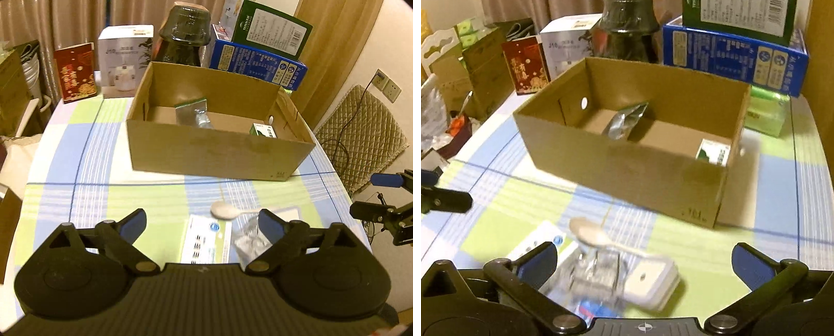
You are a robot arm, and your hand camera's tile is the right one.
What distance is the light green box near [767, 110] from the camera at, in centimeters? 44.9 cm
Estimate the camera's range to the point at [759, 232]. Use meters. 0.345 m
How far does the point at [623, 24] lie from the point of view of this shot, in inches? 17.7 in
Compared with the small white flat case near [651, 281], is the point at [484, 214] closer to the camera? no
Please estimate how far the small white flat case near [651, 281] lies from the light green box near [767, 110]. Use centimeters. 37.7 cm
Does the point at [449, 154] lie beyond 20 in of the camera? yes
